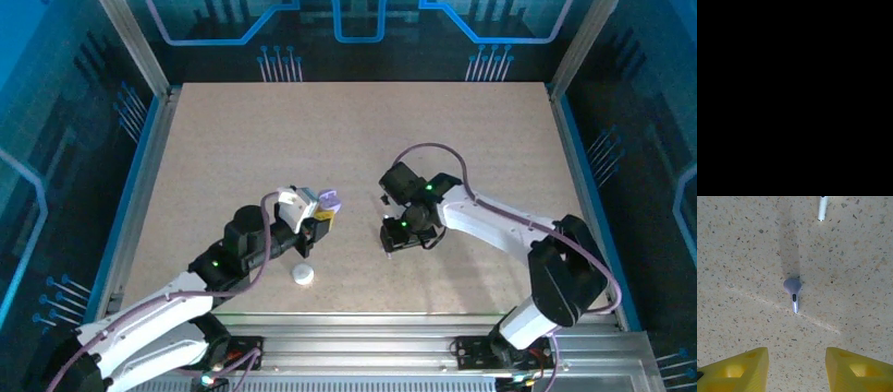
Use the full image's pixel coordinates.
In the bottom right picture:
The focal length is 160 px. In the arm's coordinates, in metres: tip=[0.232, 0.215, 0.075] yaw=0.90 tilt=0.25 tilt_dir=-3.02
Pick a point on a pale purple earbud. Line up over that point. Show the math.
Pale purple earbud: pixel (793, 292)
Where the gripper would land: (808, 312)
Gap right in the image ≈ -0.012 m
Gap up in the image ≈ 0.023 m
Image right, in the arm's axes = (cos(yaw), sin(yaw)) = (cos(0.90), sin(0.90)) = (0.622, 0.783)
Image up, in the arm's axes = (-sin(yaw), cos(yaw)) = (-0.783, 0.622)
Move = gap right × image right + gap up × image up = -0.012 × (0.622, 0.783) + 0.023 × (-0.783, 0.622) = (-0.025, 0.005) m
Target = tip + move = (0.232, 0.215) + (-0.025, 0.005) = (0.207, 0.220) m
Distance to move = √((-0.025)² + 0.005²) = 0.025 m
Lined up before moving (within 0.02 m)? 0.025 ≥ 0.02, so no
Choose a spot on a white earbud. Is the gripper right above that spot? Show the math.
White earbud: pixel (822, 208)
Where the gripper would land: (808, 312)
Gap right in the image ≈ 0.011 m
Gap up in the image ≈ 0.088 m
Image right, in the arm's axes = (cos(yaw), sin(yaw)) = (cos(0.90), sin(0.90)) = (0.622, 0.783)
Image up, in the arm's axes = (-sin(yaw), cos(yaw)) = (-0.783, 0.622)
Move = gap right × image right + gap up × image up = 0.011 × (0.622, 0.783) + 0.088 × (-0.783, 0.622) = (-0.062, 0.063) m
Target = tip + move = (0.232, 0.215) + (-0.062, 0.063) = (0.170, 0.278) m
Distance to move = √((-0.062)² + 0.063²) = 0.088 m
Lined up (within 0.02 m)? 0.088 ≥ 0.02, so no
